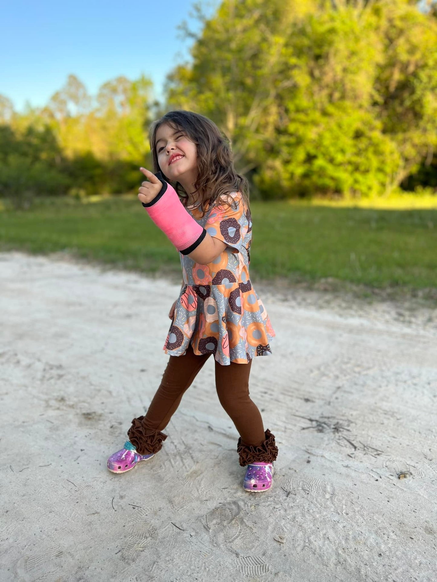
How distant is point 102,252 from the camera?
706 cm

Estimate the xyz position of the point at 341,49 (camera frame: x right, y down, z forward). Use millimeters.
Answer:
(4418, -8652, 16703)

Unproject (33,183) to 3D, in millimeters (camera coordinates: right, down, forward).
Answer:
(-6901, -4010, 17422)

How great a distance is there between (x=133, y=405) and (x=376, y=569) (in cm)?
148

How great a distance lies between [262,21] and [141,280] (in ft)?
57.5

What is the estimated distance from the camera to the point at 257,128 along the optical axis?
20297 mm

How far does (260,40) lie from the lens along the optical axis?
61.9 feet

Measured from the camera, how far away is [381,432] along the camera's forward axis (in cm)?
226

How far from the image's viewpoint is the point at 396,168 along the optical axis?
18641 mm

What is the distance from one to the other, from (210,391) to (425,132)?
18.2m

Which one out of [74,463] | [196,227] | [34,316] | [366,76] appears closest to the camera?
[196,227]

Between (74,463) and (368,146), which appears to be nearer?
(74,463)

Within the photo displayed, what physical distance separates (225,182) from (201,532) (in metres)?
1.28

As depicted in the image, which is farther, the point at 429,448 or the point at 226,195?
the point at 429,448

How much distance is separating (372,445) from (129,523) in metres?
1.13

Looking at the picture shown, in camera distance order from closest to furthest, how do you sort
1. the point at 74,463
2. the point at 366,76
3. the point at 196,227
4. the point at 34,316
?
the point at 196,227 < the point at 74,463 < the point at 34,316 < the point at 366,76

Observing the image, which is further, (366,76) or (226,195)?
(366,76)

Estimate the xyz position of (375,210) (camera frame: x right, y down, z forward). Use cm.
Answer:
(440, -226, 1306)

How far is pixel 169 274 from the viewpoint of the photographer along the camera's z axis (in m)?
5.65

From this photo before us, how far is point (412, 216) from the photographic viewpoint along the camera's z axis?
34.4 feet

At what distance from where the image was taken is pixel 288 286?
495 cm

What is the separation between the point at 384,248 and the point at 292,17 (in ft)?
51.4

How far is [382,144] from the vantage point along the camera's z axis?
17.5 metres
